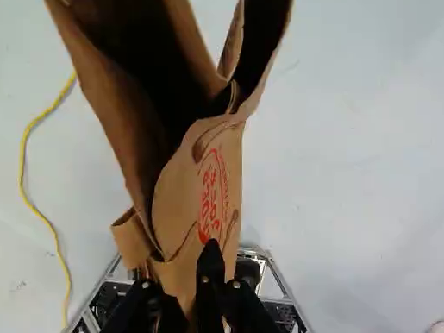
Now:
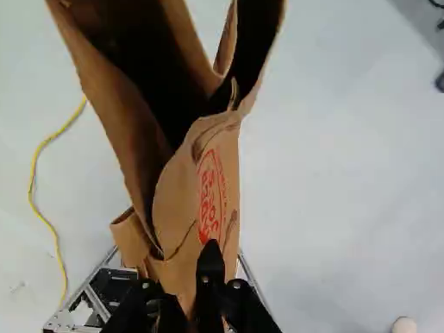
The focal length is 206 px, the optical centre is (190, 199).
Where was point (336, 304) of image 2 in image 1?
[372, 308]
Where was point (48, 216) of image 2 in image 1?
[44, 211]
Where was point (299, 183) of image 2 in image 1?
[344, 172]
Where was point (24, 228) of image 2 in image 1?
[19, 224]
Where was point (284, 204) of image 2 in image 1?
[322, 197]
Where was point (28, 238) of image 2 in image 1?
[24, 235]
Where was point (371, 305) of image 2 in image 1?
[410, 310]
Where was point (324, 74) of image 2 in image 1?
[387, 30]
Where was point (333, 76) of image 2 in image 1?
[398, 32]
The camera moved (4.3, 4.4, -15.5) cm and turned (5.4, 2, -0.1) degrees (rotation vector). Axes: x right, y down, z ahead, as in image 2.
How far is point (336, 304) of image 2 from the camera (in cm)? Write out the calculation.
Same point in image 1: (372, 308)
Lens distortion: too large to triangulate
Depth by eye ≈ 104.7 cm
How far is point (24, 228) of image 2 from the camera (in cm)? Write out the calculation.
Same point in image 1: (19, 224)
Lens distortion: small
With the camera's turn undone = (19, 224) rotated by (-5.4, -2, 0.1) degrees = (3, 245)
Shift in x = 3 - 24 = -21 px
Pixels from centre = 3 - 190 = -187 px
Depth = (focal length × move right - pixels from centre × move ahead) / shift = (206 × 4.3 - (-187) × (-15.5)) / (-21) = (885.8 - 2898.5) / (-21) = -2012.7 / (-21) = 95.8 cm
